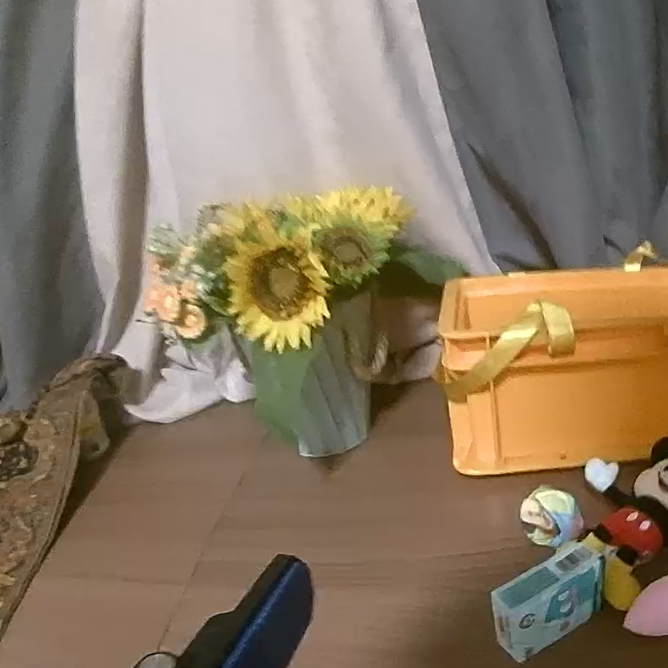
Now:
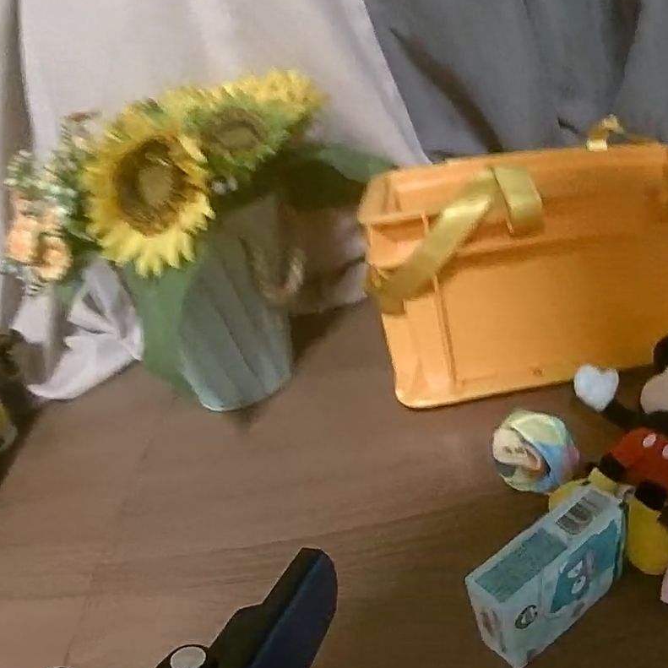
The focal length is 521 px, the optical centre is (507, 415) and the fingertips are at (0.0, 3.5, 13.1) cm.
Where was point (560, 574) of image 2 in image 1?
[552, 597]
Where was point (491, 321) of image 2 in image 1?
[530, 416]
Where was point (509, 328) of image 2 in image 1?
[544, 423]
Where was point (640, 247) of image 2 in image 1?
[649, 368]
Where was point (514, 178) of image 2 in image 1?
[555, 313]
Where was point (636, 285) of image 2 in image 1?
[644, 397]
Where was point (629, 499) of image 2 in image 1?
[609, 555]
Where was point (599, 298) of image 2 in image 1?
[614, 405]
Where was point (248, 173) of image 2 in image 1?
[356, 284]
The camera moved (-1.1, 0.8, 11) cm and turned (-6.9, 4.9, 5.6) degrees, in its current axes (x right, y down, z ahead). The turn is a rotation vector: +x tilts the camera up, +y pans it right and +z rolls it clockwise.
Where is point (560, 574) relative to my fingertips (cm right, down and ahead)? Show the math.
Same point in image 1: (552, 597)
Lens distortion: too large to triangulate
Depth: about 18.9 cm
Right of the camera: about 2.0 cm
Down from the camera: about 6.0 cm
From the fingertips = (right, down, depth) - fingertips = (2.0, 6.0, 18.9) - (0.0, 3.5, 13.1) = (2.0, 2.5, 5.8) cm
Between the fingers? no
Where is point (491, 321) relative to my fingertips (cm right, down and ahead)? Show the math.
Same point in image 1: (530, 416)
Lens distortion: small
Corrected for the turn = (530, 416) rotated by (6.9, -4.9, -5.6) degrees = (482, 353)
Disparity in y = 353 - 321 = 32 px
Pixels from centre = 353 - 415 = -62 px
Depth = (focal length * move down - pixels from centre * move ahead) / disparity = (521 * 0.8 - (-62) * 11) / 32 = (416.8 - (-682)) / 32 = 1098.8 / 32 = 34.3 cm
Right of the camera = (x - centre x) * depth / focal length = (491 - 507) * 34.3 / 521 = -1.1 cm
Down from the camera = (y - centre y) * depth / focal length = (321 - 415) * 34.3 / 521 = -6.2 cm
From the fingertips = (right, down, depth) - fingertips = (-1.1, -6.2, 34.3) - (0.0, 3.5, 13.1) = (-1.1, -9.7, 21.2) cm
Between the fingers? no
